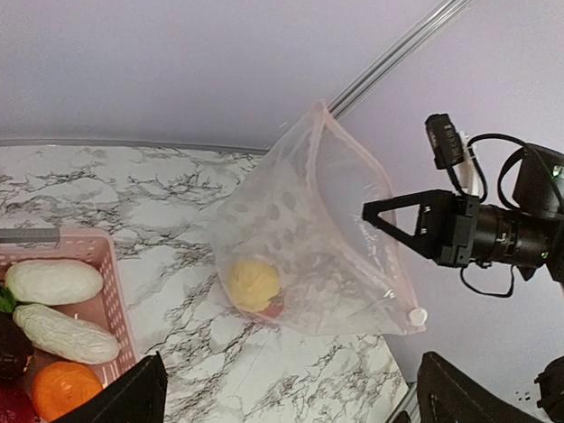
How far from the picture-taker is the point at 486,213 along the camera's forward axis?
0.795 feet

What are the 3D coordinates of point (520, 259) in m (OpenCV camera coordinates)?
(0.229, 0.045, 0.229)

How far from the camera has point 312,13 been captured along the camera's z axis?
1.528ft

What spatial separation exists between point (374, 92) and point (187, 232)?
557 mm

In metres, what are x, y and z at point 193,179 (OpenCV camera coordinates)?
(-0.173, -0.064, 0.576)

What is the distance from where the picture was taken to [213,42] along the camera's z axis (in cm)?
44.1

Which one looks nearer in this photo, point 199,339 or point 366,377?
point 199,339

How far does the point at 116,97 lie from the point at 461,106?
685 millimetres

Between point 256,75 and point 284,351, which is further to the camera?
point 256,75

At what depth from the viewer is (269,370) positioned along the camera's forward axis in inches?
17.55

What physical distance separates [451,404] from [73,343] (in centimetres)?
33.9

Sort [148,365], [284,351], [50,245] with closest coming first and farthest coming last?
[148,365]
[50,245]
[284,351]

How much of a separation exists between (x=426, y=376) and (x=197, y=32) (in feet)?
1.636

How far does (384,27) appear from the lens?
562 millimetres

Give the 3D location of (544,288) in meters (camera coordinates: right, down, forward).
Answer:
(0.556, 0.160, 0.464)

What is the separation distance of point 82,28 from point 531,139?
2.636 ft

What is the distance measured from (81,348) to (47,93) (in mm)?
370

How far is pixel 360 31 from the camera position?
55.1cm

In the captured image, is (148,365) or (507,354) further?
(507,354)

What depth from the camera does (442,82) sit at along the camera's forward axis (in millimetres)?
588

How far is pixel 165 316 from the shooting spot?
0.394 m

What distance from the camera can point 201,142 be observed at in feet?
2.188

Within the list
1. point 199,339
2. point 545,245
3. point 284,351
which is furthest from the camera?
point 284,351
